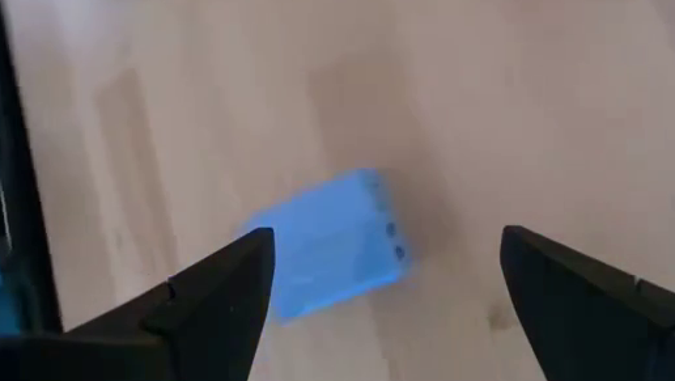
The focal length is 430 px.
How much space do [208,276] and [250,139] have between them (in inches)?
5.52

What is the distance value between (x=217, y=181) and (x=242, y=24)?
8.0 centimetres

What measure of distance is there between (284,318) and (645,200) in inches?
5.70

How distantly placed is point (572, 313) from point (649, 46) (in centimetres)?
12.8

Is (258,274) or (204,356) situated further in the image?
(258,274)

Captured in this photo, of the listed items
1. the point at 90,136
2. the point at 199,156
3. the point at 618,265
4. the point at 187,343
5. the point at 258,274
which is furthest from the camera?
the point at 90,136

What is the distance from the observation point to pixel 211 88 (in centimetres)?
21.9

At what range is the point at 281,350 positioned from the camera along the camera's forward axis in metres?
0.206

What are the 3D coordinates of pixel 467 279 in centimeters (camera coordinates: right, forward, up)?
(5.4, 17.4, -3.6)

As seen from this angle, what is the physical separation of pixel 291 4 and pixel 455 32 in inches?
3.18

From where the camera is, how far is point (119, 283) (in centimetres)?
24.2

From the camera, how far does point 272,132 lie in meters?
0.206

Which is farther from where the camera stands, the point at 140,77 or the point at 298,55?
the point at 140,77

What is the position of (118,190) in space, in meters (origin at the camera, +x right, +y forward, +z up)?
(-0.123, 0.242, 0.000)

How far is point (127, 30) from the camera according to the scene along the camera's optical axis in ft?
0.783

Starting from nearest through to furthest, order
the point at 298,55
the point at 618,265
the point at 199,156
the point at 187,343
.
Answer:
the point at 187,343 → the point at 618,265 → the point at 298,55 → the point at 199,156

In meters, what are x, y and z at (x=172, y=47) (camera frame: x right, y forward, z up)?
(-0.089, 0.228, 0.077)

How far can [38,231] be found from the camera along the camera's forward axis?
262mm

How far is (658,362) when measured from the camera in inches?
2.29

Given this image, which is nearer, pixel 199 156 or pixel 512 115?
pixel 512 115

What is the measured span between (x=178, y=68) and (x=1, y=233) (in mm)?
146

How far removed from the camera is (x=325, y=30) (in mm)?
196

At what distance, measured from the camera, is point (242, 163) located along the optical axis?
8.37 inches
